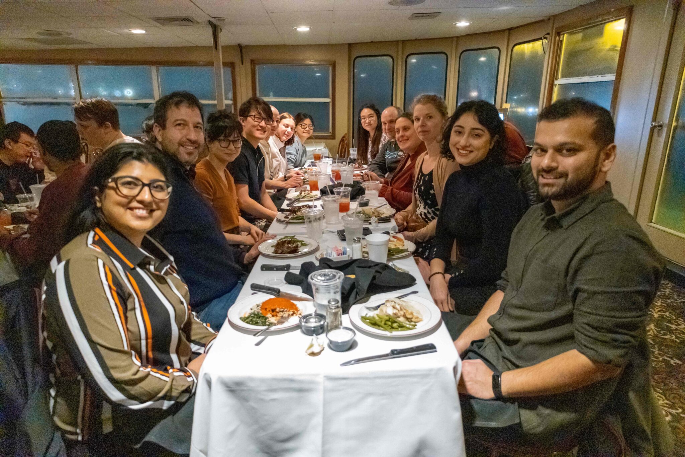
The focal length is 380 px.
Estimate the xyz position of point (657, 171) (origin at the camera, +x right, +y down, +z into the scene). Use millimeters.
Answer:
(2944, -535, 3586)

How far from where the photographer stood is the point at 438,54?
6953 millimetres

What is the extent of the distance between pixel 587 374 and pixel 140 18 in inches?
231

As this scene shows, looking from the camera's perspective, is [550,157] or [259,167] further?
[259,167]

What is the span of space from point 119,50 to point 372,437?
846cm

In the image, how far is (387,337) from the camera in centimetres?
109

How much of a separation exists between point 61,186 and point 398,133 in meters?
2.38

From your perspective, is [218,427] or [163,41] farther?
[163,41]

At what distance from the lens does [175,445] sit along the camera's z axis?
109 cm

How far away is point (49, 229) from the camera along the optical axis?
1.68 meters

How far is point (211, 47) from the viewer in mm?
7246

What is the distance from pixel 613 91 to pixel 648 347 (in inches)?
158

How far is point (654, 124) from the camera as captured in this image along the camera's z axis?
3.53m

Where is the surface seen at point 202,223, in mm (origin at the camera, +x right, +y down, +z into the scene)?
(-616, -22, 1681)

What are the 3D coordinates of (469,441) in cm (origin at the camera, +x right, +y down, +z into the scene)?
(54, 90, 162)

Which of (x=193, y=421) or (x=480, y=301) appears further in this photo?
(x=480, y=301)

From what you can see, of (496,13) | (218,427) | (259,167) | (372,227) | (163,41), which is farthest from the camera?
(163,41)

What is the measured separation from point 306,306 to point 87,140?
260cm

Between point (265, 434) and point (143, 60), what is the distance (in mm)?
8122

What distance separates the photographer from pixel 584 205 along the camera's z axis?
107cm

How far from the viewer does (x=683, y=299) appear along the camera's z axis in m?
2.99

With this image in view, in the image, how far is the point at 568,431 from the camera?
110 centimetres

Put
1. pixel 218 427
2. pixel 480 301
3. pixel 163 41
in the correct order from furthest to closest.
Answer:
pixel 163 41 > pixel 480 301 > pixel 218 427
